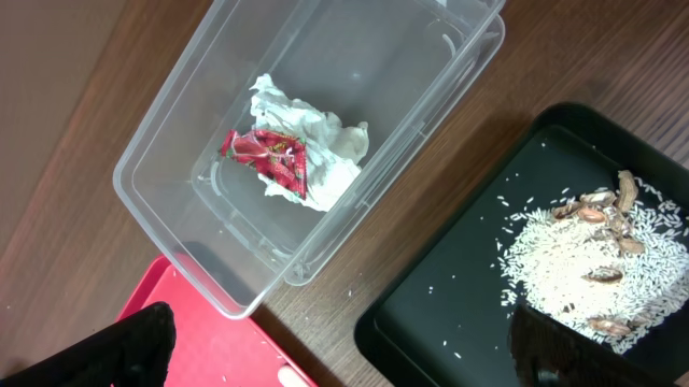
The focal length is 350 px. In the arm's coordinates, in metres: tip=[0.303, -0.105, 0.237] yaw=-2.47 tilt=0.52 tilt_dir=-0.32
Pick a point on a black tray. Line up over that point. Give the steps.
Black tray: pixel (573, 152)
Going straight down, the gripper lands at: (420, 230)
Gap right in the image: about 0.125 m
Gap up in the image: about 0.071 m
Image right, in the arm's axes = (cos(yaw), sin(yaw)) = (cos(-2.47), sin(-2.47)) = (-0.783, -0.622)
Image up, in the arm's axes = (-sin(yaw), cos(yaw)) = (0.622, -0.783)
Move = gap right * image right + gap up * image up = 0.125 * (-0.783, -0.622) + 0.071 * (0.622, -0.783) = (-0.054, -0.133) m
Target = tip + move = (0.303, -0.105) + (-0.054, -0.133) = (0.249, -0.238) m
Length of the move = sqrt((-0.054)^2 + (-0.133)^2) = 0.144 m
Lined up already (within 0.02 m)? 0.144 >= 0.02, so no
